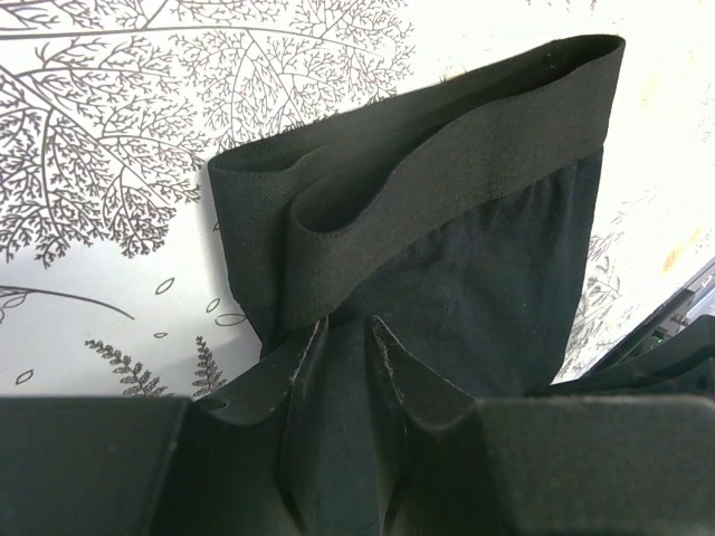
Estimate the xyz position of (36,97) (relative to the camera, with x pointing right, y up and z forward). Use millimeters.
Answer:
(-60, 33, 83)

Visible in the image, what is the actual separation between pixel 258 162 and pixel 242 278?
0.104ft

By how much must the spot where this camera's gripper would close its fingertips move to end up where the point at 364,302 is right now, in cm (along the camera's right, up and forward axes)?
(0.7, 0.8, 0.4)

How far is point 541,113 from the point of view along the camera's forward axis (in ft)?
0.513

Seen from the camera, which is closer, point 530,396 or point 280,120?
point 280,120

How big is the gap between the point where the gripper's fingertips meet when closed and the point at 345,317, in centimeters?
0.3

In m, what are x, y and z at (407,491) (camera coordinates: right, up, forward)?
(0.008, -0.031, 0.062)

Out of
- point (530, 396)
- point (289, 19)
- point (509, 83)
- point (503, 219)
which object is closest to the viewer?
point (289, 19)

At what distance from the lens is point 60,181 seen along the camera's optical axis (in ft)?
0.297

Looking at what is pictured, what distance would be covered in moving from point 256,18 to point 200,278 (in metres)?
0.066

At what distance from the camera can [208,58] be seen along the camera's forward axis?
9.8cm

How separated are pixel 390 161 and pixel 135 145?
72 millimetres

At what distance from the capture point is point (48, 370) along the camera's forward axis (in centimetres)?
10.5

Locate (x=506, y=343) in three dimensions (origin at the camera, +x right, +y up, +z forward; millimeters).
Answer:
(85, -38, 236)

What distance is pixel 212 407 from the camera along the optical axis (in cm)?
7.2

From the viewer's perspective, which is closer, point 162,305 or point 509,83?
point 162,305

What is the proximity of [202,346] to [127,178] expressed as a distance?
5.3cm

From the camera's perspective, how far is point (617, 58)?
0.164 metres

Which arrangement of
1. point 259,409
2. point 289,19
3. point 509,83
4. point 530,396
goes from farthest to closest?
point 530,396 > point 509,83 > point 289,19 > point 259,409

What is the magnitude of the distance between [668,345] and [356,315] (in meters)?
0.192

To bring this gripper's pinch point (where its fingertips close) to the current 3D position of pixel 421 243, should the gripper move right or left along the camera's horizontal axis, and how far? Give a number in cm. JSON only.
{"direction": "right", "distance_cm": 2.8}

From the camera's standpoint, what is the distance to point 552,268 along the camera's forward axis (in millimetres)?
228

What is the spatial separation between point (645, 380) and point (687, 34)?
0.187 meters

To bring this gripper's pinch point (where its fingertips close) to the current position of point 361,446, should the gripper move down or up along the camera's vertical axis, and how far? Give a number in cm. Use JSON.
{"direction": "down", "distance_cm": 5.9}

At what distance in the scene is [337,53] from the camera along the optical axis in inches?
4.55

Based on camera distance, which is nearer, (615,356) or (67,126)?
(67,126)

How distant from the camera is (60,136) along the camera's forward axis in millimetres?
87
